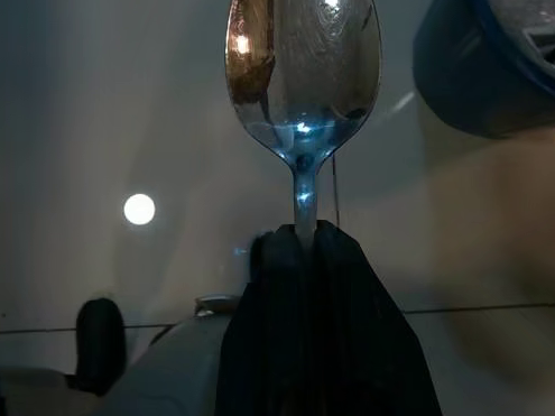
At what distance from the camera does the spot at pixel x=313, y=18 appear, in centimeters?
roughly 11.2 cm

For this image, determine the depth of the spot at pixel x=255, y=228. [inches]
roughly 26.3 in

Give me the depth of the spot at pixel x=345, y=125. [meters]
roughly 0.123 m

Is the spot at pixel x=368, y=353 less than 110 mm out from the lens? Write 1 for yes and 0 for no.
1

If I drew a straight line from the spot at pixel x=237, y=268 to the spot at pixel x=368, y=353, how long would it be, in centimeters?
roughly 60.6 cm

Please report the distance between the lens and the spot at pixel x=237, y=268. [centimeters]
roughly 66.5 cm

